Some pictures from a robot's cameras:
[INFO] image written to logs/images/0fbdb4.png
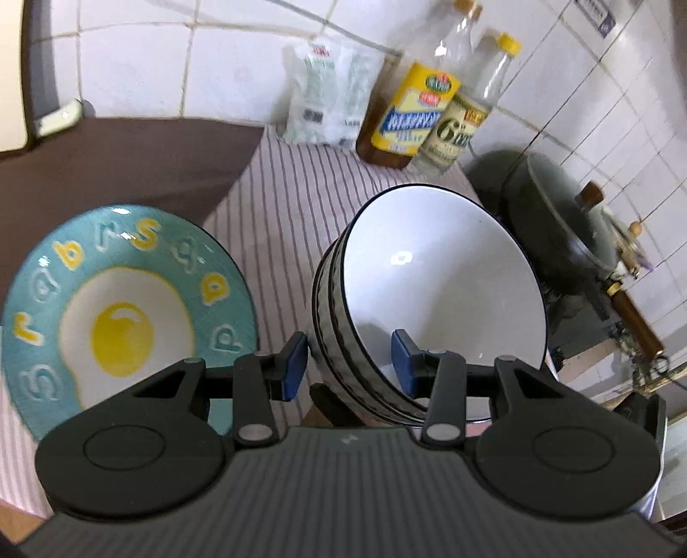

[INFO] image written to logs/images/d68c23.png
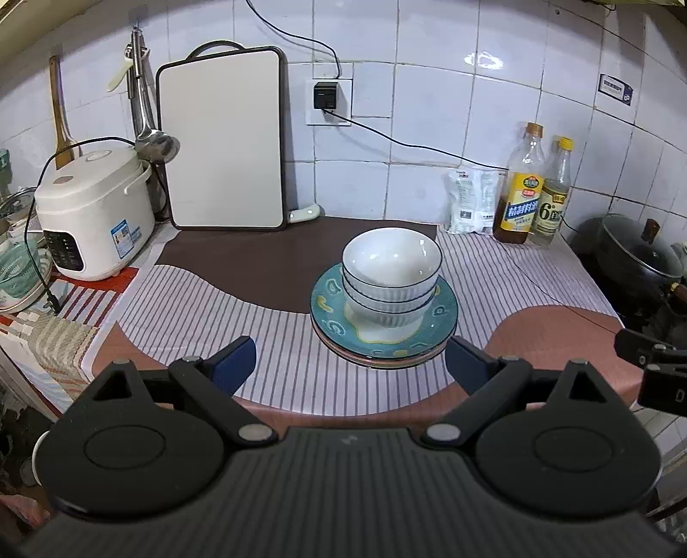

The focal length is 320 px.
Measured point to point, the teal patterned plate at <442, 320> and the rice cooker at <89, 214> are 601 millimeters apart.
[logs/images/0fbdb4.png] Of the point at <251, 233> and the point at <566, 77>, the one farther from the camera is the point at <566, 77>.
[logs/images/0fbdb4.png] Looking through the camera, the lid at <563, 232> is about 383 millimeters away.
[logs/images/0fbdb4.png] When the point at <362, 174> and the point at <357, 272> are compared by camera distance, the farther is the point at <362, 174>.
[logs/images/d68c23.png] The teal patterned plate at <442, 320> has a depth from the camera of 427 millimeters.
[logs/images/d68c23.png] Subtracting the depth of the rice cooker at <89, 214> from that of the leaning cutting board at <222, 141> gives 146 millimeters.
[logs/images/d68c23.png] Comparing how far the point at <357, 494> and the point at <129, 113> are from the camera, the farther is the point at <129, 113>.
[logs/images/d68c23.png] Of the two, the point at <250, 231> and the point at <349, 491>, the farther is the point at <250, 231>.
